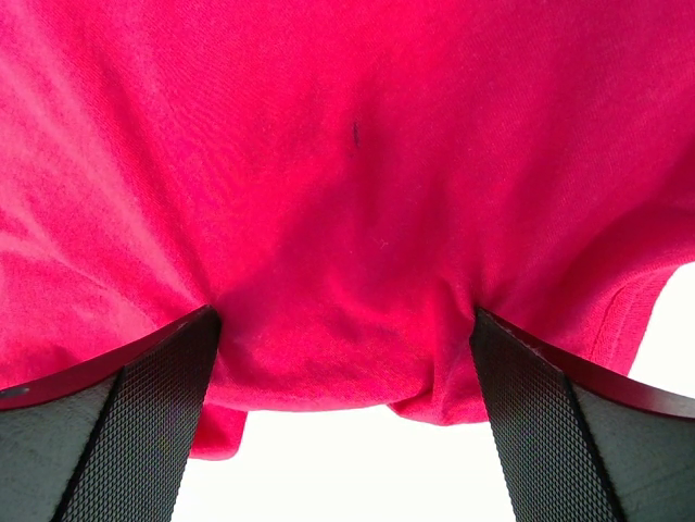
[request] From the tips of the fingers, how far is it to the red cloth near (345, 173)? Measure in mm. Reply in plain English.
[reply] I'd put it at 53 mm.
